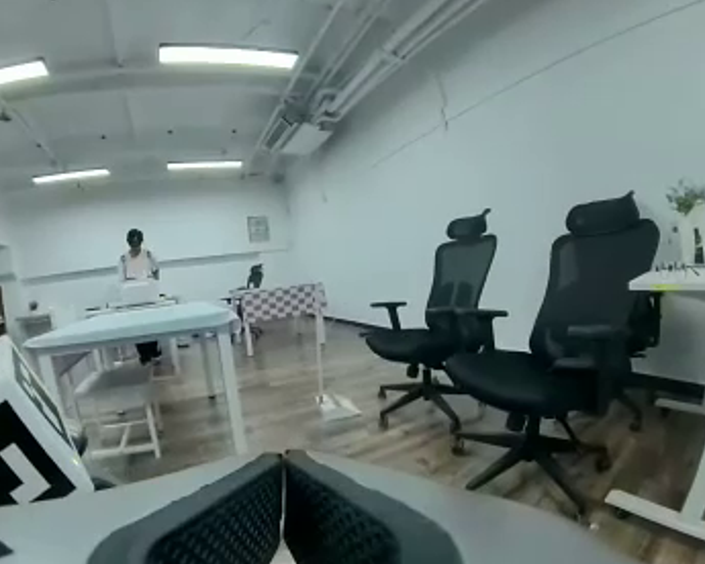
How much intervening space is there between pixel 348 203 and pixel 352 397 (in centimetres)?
302.8

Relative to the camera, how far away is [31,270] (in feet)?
12.347

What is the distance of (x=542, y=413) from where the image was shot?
0.809 m

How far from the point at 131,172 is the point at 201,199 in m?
1.393

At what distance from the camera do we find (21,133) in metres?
2.581

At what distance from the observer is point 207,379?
7.187 feet

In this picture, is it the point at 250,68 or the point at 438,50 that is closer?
the point at 438,50

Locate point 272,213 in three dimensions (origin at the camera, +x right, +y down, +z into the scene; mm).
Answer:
(-1552, -1382, 5929)

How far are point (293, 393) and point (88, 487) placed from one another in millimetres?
2227

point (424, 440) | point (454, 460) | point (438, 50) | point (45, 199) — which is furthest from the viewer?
point (45, 199)

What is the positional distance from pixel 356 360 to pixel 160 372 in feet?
6.719

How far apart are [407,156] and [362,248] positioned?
1364mm

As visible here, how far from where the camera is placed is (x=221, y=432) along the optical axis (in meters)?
1.594

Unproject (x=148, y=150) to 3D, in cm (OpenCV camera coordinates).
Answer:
(-326.4, -226.4, 418.1)

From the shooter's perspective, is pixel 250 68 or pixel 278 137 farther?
pixel 278 137

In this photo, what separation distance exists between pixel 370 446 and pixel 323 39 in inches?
152.90

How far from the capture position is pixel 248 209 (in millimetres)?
5699

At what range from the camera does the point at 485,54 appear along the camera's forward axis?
2.291 metres

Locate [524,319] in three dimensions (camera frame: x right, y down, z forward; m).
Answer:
(1.382, 0.285, 2.399)

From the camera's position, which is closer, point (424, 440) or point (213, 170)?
point (424, 440)

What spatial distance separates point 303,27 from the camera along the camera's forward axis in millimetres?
2889

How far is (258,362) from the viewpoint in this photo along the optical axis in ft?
9.861

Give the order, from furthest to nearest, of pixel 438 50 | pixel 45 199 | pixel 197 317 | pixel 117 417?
pixel 45 199
pixel 438 50
pixel 117 417
pixel 197 317
